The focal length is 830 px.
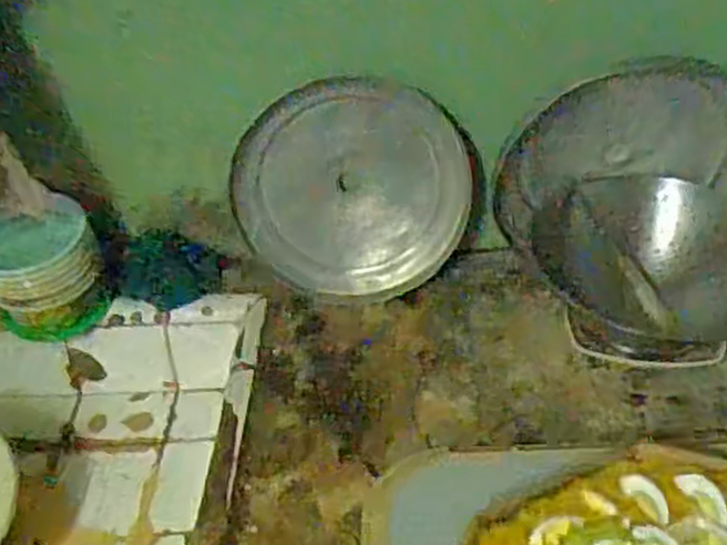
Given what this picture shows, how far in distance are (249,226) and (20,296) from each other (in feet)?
0.744

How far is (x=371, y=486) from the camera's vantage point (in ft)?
2.254

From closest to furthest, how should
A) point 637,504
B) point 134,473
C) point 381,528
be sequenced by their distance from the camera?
point 637,504 < point 381,528 < point 134,473

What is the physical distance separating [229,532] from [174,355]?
29.0 centimetres

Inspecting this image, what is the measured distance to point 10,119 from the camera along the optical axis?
73.1cm

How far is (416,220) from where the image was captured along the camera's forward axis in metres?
0.855

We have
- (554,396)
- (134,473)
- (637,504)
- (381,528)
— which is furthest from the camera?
(134,473)

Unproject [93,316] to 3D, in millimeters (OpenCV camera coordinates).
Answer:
(-274, 45, 861)

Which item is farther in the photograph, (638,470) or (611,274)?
(611,274)

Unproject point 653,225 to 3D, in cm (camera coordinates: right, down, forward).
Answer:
(28.0, -4.6, 78.8)

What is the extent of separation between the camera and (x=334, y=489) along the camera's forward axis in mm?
687

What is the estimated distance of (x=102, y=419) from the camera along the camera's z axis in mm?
886

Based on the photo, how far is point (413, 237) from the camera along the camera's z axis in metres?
0.857

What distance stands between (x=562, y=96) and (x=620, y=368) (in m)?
0.264

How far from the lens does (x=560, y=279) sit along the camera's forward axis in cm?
79.9

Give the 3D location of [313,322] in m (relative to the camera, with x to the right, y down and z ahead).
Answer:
(-0.050, 0.051, 0.836)

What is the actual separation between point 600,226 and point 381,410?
27.6 cm

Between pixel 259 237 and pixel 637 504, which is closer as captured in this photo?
pixel 637 504

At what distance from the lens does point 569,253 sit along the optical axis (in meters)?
0.800

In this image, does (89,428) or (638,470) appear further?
(89,428)

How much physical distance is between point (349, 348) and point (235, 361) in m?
0.113

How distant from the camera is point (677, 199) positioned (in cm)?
78.2

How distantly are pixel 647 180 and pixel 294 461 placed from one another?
424mm
